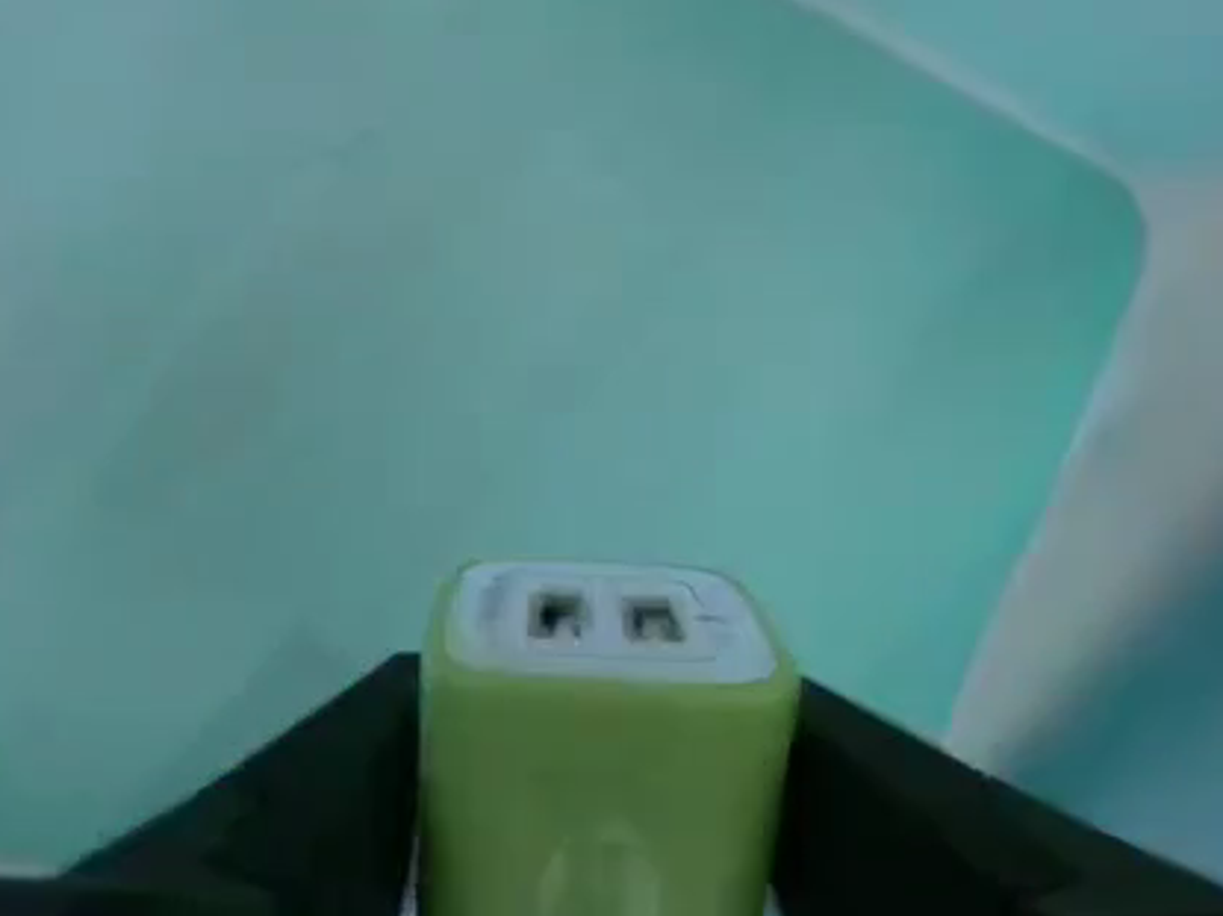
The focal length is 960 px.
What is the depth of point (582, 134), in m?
0.150
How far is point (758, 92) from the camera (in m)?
0.156
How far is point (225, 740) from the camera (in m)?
0.158
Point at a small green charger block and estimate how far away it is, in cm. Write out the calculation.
Position in the image: (608, 670)
Opposite edges: (424, 786), (780, 791)
Size in pixels = sqrt((780 - 424)**2 + (791 - 786)**2) = 356 px
Real size ~ 3.1 cm
Distance from the camera = focal length * real size / size in pixels = 960 * 3.1 / 356 = 8.4 cm
